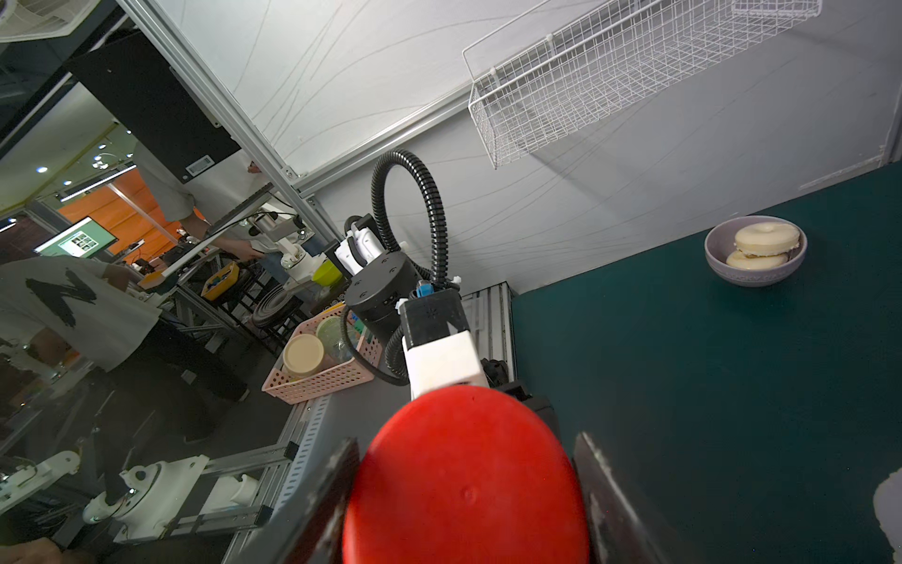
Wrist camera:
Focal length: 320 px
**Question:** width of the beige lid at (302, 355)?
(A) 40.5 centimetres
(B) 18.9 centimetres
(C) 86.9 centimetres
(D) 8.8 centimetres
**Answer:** D

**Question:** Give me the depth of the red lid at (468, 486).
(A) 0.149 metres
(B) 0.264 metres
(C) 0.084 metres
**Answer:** C

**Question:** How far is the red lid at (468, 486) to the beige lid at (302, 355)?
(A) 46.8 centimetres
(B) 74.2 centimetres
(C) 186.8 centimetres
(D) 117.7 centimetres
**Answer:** B

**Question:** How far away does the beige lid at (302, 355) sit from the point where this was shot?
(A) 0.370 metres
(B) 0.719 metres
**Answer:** B

